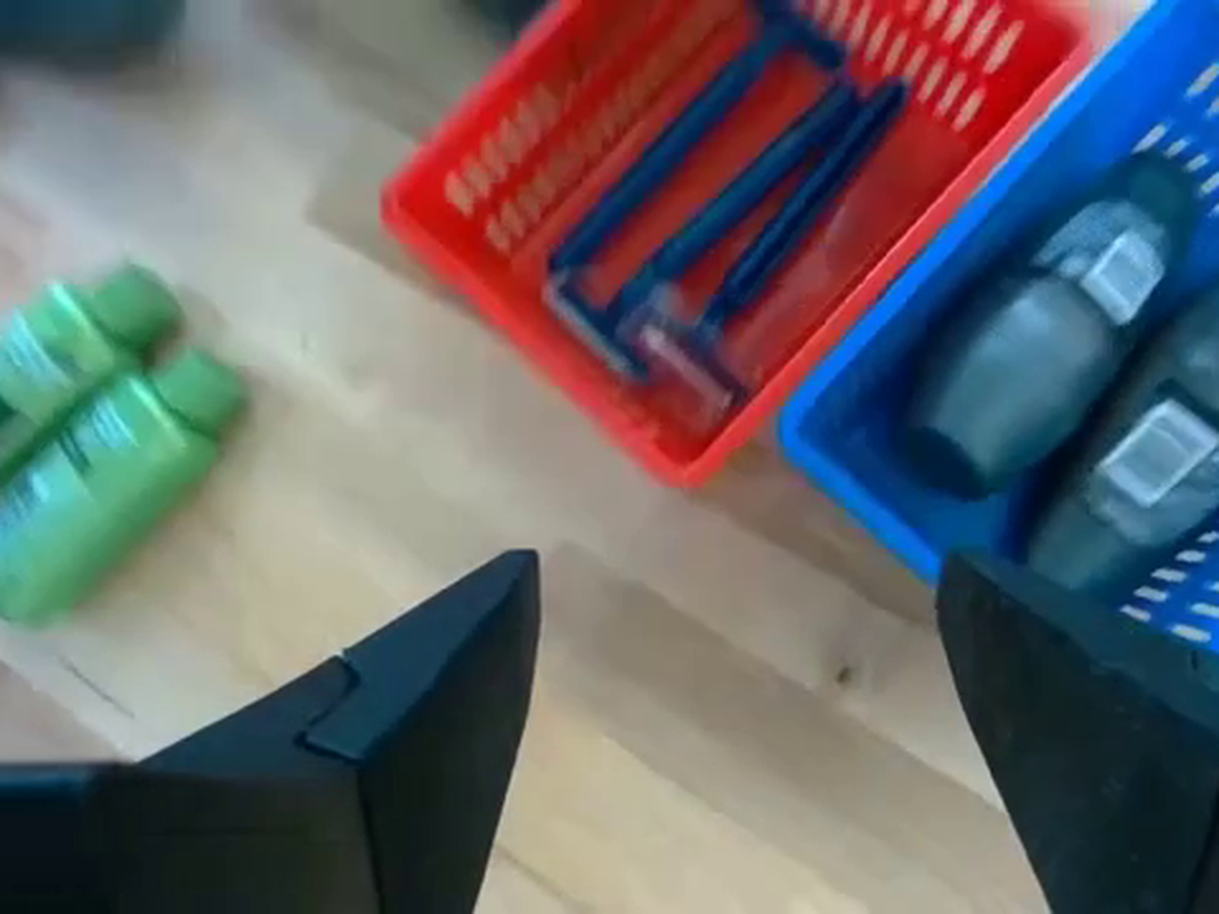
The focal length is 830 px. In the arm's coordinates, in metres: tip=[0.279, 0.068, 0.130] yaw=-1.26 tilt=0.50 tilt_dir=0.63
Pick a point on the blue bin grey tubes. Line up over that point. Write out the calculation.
Blue bin grey tubes: at (1141, 382)
Where the gripper would land: (797, 574)
Gap right in the picture ≈ 0.089 m
Gap up in the picture ≈ 0.050 m
Picture right, in the arm's axes = (cos(yaw), sin(yaw)) = (cos(-1.26), sin(-1.26)) = (0.306, -0.952)
Picture up, in the arm's axes = (-sin(yaw), cos(yaw)) = (0.952, 0.306)
Move = gap right * picture right + gap up * picture up = 0.089 * (0.306, -0.952) + 0.050 * (0.952, 0.306) = (0.075, -0.069) m
New position = tip + move = (0.279, 0.068) + (0.075, -0.069) = (0.354, -0.001) m
Length of the move = sqrt(0.075^2 + (-0.069)^2) = 0.102 m
Already lined up (within 0.02 m)? 0.102 >= 0.02, so no
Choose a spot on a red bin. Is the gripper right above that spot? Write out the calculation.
Red bin: at (709, 229)
Where the gripper would land: (797, 574)
Gap right in the picture ≈ -0.024 m
Gap up in the picture ≈ 0.101 m
Picture right, in the arm's axes = (cos(yaw), sin(yaw)) = (cos(-1.26), sin(-1.26)) = (0.306, -0.952)
Picture up, in the arm's axes = (-sin(yaw), cos(yaw)) = (0.952, 0.306)
Move = gap right * picture right + gap up * picture up = -0.024 * (0.306, -0.952) + 0.101 * (0.952, 0.306) = (0.089, 0.054) m
New position = tip + move = (0.279, 0.068) + (0.089, 0.054) = (0.368, 0.122) m
Length of the move = sqrt(0.089^2 + 0.054^2) = 0.104 m
Lined up (within 0.02 m)? 0.104 >= 0.02, so no
